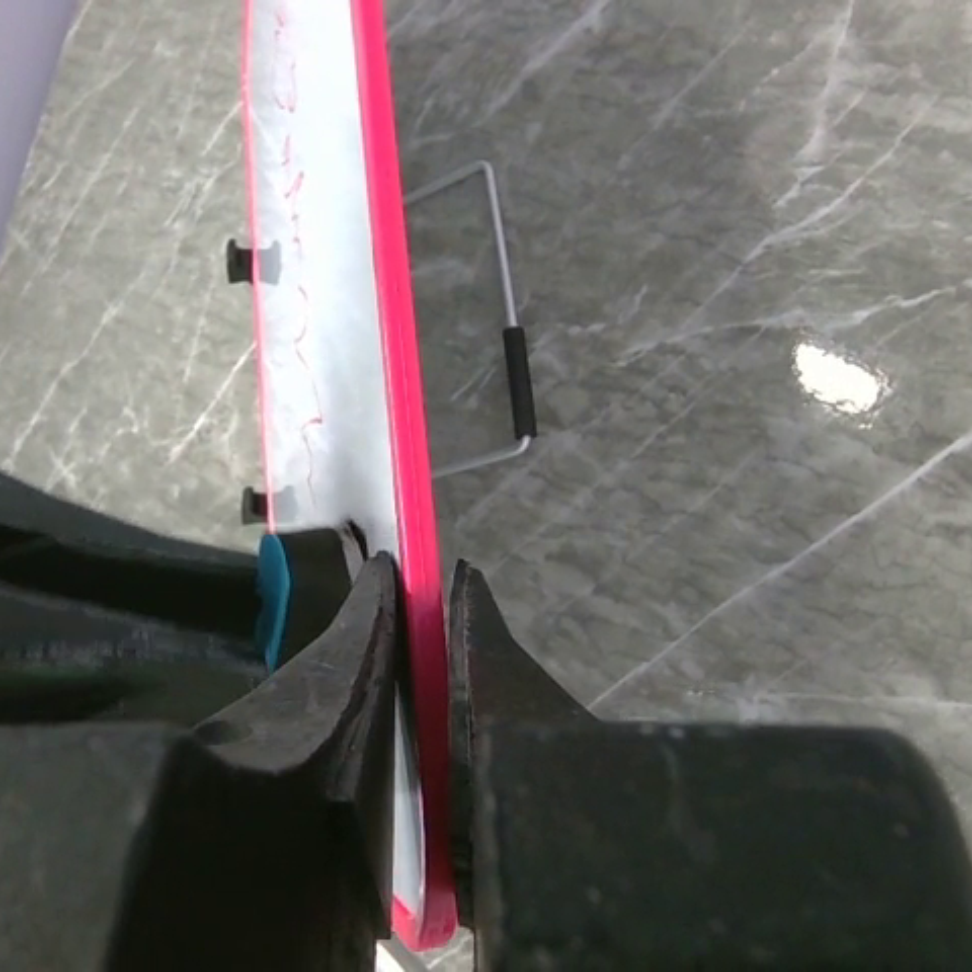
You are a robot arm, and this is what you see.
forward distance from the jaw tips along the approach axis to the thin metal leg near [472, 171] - 11.6 inches
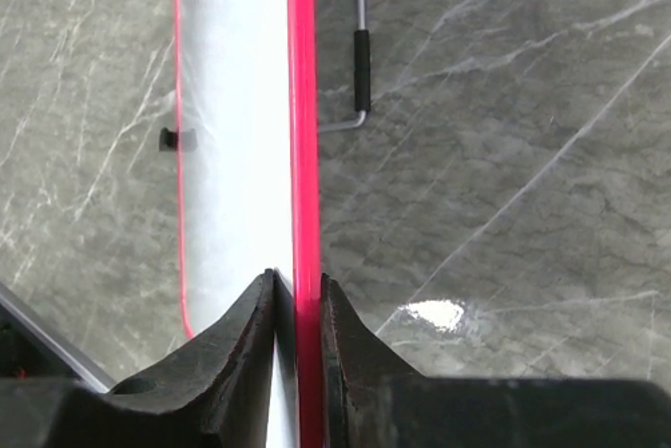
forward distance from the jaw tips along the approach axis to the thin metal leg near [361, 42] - 9.0 inches
